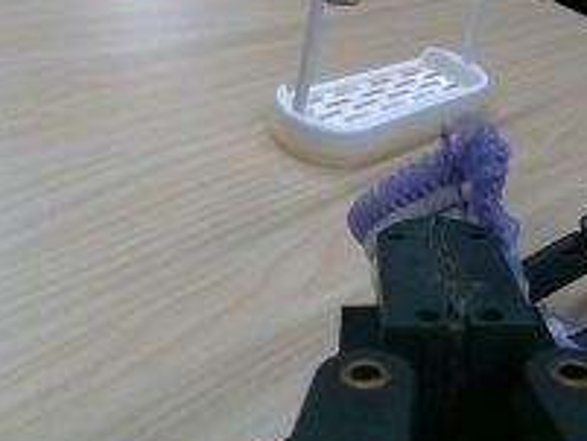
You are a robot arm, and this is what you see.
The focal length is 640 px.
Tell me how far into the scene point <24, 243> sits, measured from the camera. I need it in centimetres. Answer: 28.8 centimetres
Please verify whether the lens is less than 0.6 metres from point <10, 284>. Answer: Yes
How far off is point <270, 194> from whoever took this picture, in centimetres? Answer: 33.6 centimetres
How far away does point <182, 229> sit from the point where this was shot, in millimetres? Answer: 307 millimetres
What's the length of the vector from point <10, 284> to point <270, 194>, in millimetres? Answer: 127 millimetres
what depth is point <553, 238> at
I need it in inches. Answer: 13.2 inches
